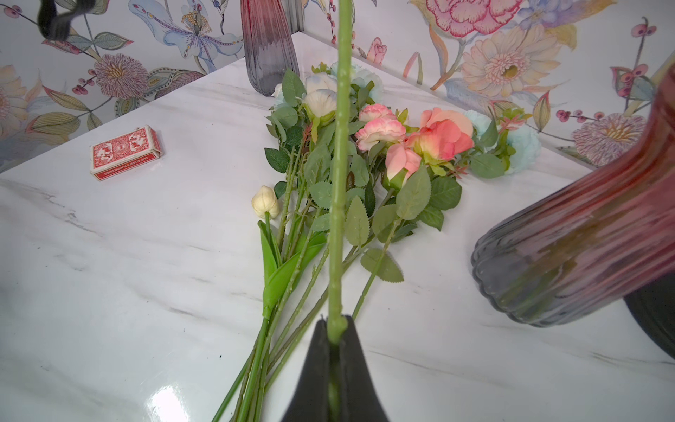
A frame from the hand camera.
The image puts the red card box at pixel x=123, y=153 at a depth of 0.379 m.
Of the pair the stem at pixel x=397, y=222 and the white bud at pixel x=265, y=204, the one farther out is the white bud.
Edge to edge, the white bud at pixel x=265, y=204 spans 0.032 m.
